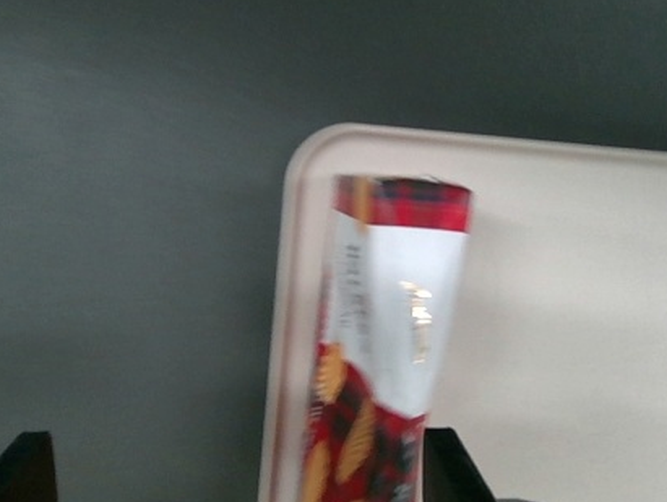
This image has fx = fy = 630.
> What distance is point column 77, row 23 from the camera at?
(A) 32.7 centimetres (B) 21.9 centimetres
A
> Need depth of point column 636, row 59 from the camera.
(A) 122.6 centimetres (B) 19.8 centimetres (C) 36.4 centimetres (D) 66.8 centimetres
C
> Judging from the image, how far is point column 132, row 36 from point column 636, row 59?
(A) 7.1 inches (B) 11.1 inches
B
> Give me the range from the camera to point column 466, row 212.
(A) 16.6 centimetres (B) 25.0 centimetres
B
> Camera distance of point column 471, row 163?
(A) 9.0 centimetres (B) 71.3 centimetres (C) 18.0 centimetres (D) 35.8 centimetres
D
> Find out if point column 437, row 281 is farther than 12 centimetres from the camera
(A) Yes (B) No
A
